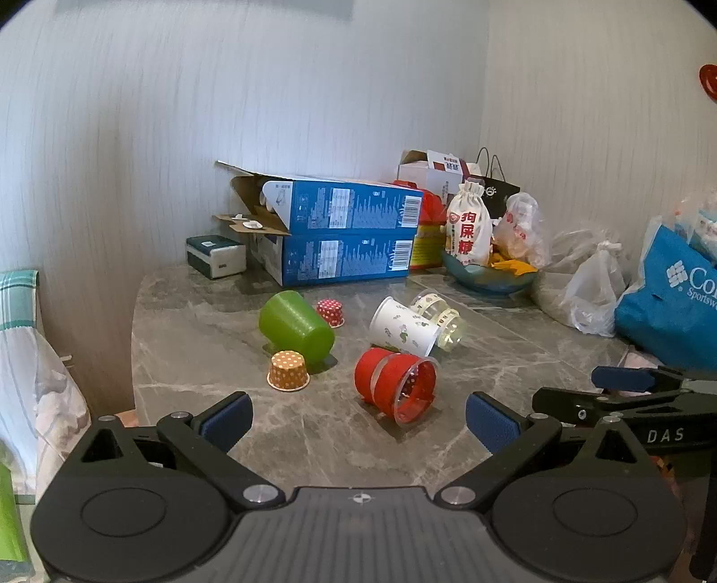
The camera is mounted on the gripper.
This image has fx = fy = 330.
When you look at this picture and think about how far things are from the camera, which would you say is nearer, the surface at 215,131 or the surface at 167,369? Tell me briefly.
the surface at 167,369
Quick one: depth of the surface at 505,119? Tell me briefly.
Close to 99.0 cm.
How far is the surface at 144,176 from me, looking through this camera? Tell me briefly.
Maybe 59.0 cm.
Measure the straight-line distance from the surface at 510,74 to the surface at 144,176. Tell me briefly.
Somewhere around 124.1 cm.
What is the depth value of the surface at 510,74? Tell me briefly.
The surface at 510,74 sits about 90.3 cm away.
